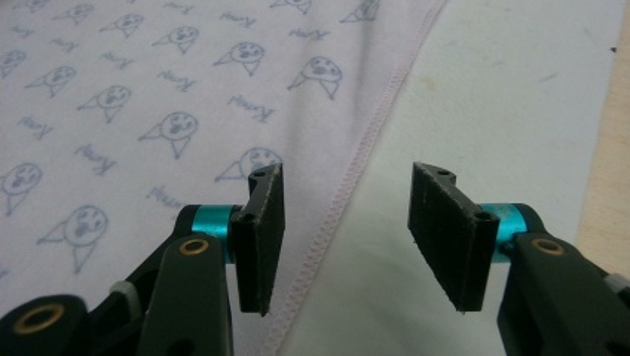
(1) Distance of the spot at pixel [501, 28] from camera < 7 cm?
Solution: nope
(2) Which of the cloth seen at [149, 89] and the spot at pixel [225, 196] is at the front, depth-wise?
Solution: the spot at pixel [225, 196]
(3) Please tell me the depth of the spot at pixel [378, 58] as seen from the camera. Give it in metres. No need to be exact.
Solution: 0.17 m
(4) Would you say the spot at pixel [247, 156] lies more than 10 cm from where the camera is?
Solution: yep
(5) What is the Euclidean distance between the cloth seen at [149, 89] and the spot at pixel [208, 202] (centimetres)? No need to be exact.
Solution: 9 cm
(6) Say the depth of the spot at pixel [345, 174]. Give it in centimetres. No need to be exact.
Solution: 14 cm
